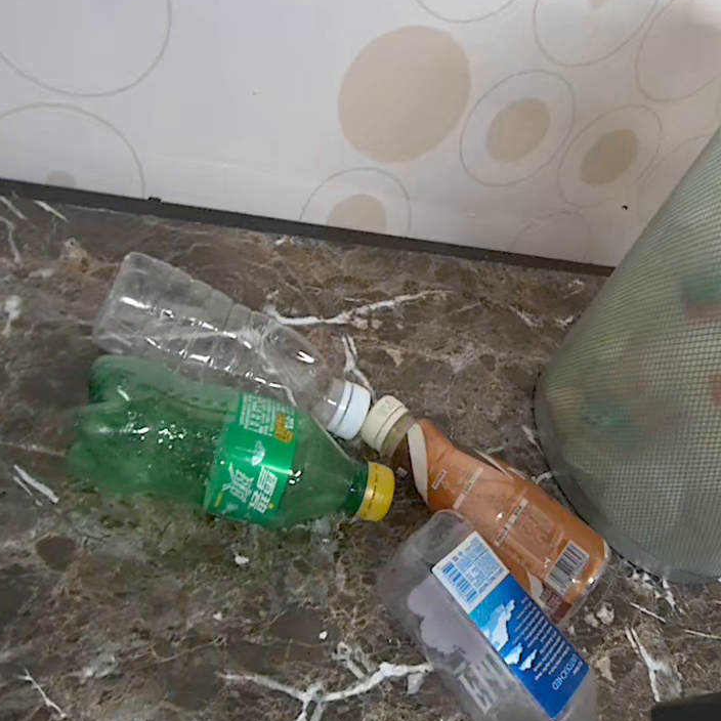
On the image's horizontal axis, does the brown bottle seen at (x=555, y=553) fall left or right of the green plastic bottle seen at (x=213, y=446)? -> right
I'm trying to figure out the layout here. Is the green plastic bottle seen at (x=213, y=446) on the left or the right of the blue label in the photo? -> left
Looking from the green plastic bottle seen at (x=213, y=446) in the image, is the blue label up or down? -> down
